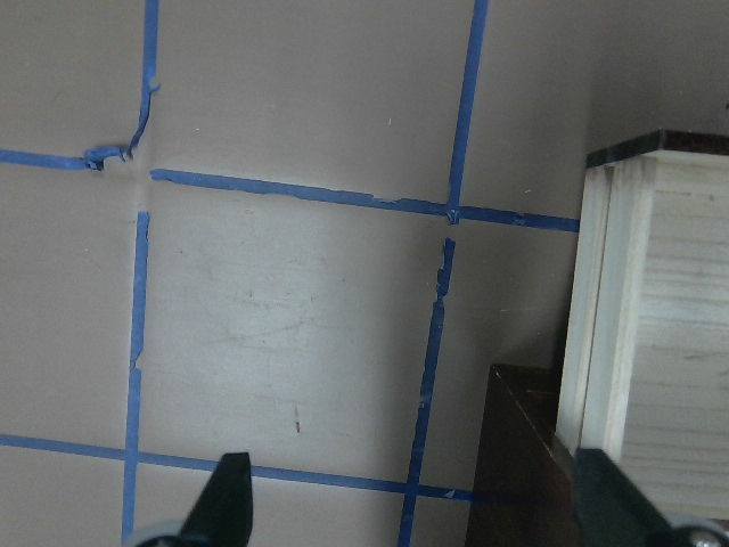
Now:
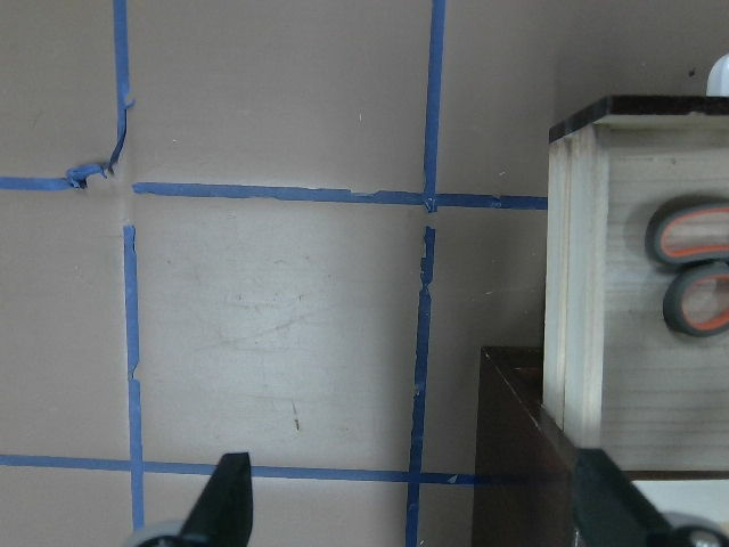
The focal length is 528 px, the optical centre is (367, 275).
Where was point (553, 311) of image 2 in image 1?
[575, 340]
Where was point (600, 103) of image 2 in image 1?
[651, 136]
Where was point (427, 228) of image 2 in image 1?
[447, 240]
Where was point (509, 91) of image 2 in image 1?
[543, 108]
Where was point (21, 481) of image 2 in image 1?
[11, 462]
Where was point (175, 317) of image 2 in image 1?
[183, 309]
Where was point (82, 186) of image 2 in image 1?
[99, 168]
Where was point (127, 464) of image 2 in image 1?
[121, 453]
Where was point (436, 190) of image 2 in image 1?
[460, 203]
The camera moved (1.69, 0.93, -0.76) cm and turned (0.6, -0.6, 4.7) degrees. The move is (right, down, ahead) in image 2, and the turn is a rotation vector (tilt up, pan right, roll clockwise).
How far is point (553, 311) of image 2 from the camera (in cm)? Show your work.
In image 1: (575, 340)
Lens distortion: small
With the camera's turn undone = (575, 340) rotated by (-0.6, 0.6, -4.7) degrees = (587, 328)
Parallax in x = 587 - 553 = 34 px
Pixels from centre = 587 - 367 = 220 px
Depth = (focal length * move right - pixels from centre * move ahead) / parallax = (528 * 1.69 - 220 * (-0.76)) / 34 = (892.32 - (-167.2)) / 34 = 1059.52 / 34 = 31.2 cm
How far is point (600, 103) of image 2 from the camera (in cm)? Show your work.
In image 1: (651, 136)
Lens distortion: small
With the camera's turn undone = (651, 136) rotated by (-0.6, 0.6, -4.7) degrees = (645, 118)
Parallax in x = 645 - 600 = 45 px
Pixels from centre = 645 - 367 = 278 px
Depth = (focal length * move right - pixels from centre * move ahead) / parallax = (528 * 1.69 - 278 * (-0.76)) / 45 = (892.32 - (-211.28)) / 45 = 1103.6 / 45 = 24.5 cm
